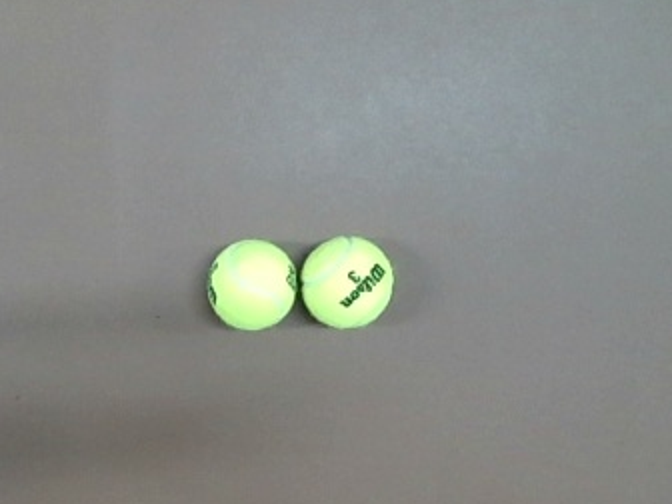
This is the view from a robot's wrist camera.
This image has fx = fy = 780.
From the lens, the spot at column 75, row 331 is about 606 millimetres away.
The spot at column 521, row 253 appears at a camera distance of 631 millimetres.
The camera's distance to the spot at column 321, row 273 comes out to 565 millimetres.
